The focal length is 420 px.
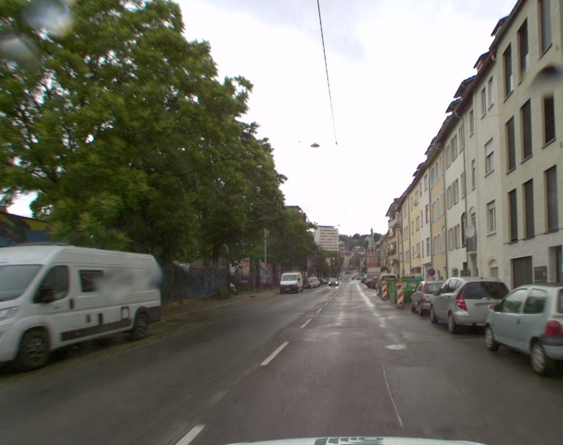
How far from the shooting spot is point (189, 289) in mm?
28258

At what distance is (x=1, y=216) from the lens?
1423cm

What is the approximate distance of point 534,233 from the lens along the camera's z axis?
1594 cm

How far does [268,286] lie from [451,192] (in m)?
27.6

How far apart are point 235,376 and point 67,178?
362 inches

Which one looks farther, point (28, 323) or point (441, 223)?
point (441, 223)

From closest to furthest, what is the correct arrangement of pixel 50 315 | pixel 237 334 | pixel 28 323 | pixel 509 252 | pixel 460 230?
pixel 28 323, pixel 50 315, pixel 237 334, pixel 509 252, pixel 460 230

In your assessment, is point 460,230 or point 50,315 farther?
point 460,230

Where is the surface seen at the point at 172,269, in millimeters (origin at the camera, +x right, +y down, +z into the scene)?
(-6218, 2864, 25922)

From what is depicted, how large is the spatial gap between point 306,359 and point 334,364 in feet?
2.36

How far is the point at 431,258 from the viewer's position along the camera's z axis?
39911 millimetres

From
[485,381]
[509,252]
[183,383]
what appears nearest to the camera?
[485,381]

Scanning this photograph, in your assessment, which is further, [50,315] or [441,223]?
[441,223]

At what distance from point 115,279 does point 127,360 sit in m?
3.16

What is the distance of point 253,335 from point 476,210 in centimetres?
1889

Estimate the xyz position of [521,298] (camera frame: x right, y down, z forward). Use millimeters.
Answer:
(4219, 1300, 6798)

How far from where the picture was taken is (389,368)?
22.8 feet

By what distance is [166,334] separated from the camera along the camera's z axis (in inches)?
514

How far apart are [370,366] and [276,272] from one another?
172 feet

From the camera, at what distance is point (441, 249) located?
34576 mm

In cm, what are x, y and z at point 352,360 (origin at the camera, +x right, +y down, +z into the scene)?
(135, 255, 755)

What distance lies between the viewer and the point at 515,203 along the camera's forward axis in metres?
18.1

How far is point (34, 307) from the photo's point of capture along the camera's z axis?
8635mm
